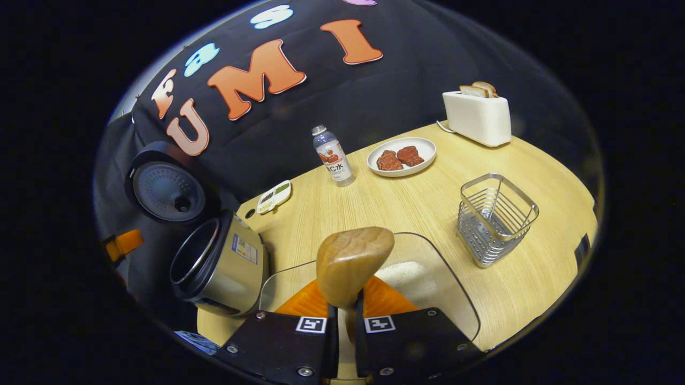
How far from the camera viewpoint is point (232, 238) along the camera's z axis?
258mm

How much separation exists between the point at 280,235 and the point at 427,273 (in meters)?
0.39

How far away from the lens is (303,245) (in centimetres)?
37.1

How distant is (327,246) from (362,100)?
0.66 metres

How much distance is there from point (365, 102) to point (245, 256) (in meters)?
0.68

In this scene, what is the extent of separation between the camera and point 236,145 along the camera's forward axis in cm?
61.0

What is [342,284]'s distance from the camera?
3.20 inches

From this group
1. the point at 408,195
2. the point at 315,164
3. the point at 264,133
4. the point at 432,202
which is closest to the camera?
the point at 432,202

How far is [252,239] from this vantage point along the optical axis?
0.32 meters

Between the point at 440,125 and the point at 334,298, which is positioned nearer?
the point at 334,298

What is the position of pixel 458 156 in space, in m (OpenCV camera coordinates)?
(0.304, -0.118, 0.373)

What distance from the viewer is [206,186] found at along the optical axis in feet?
0.88

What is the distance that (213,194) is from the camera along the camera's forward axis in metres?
0.29

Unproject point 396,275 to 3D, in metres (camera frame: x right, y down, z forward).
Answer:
(0.076, 0.129, 0.213)

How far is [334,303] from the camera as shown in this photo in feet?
0.29

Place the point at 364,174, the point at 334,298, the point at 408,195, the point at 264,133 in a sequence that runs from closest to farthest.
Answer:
the point at 334,298, the point at 408,195, the point at 364,174, the point at 264,133

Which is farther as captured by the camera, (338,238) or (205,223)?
(205,223)

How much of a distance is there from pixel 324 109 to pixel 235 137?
0.40m

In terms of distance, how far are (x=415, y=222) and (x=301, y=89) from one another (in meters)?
0.63

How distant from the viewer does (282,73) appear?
0.46 m

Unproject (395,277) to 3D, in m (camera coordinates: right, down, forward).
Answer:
(0.074, 0.131, 0.212)

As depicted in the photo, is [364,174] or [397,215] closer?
[397,215]

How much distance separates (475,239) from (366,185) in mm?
319
